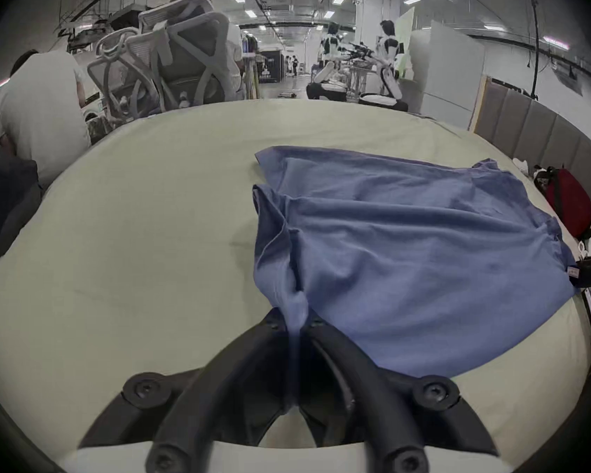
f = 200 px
Measured in 3D, the distance from the point at column 396, row 257 to the point at column 416, row 279 is 2.8 cm.
In this image, the depth of the point at column 416, row 279 is roughly 15.7 cm.
Taking depth into account, the point at column 407, row 264 and the point at column 439, row 308 are 5.1 cm apart.
